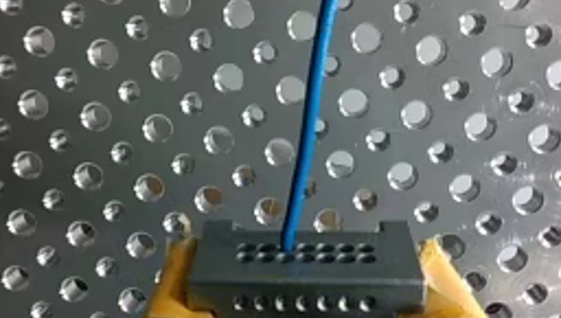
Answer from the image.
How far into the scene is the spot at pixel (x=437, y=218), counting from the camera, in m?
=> 0.212
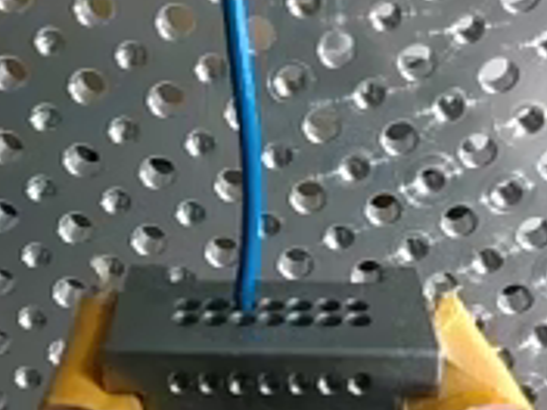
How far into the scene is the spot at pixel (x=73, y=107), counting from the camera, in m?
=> 0.237
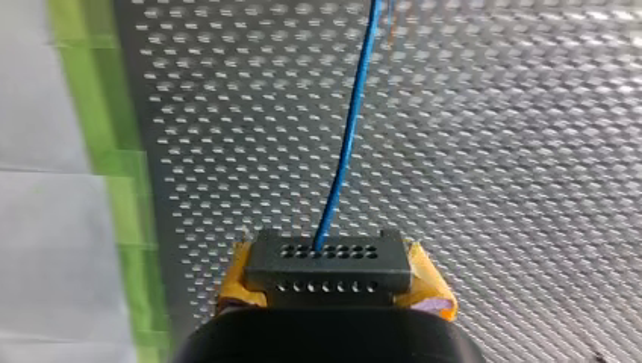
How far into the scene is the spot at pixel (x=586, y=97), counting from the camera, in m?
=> 0.411
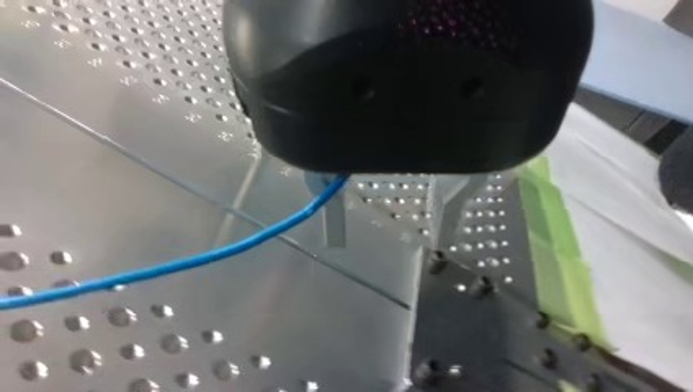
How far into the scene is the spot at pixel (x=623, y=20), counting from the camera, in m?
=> 1.084
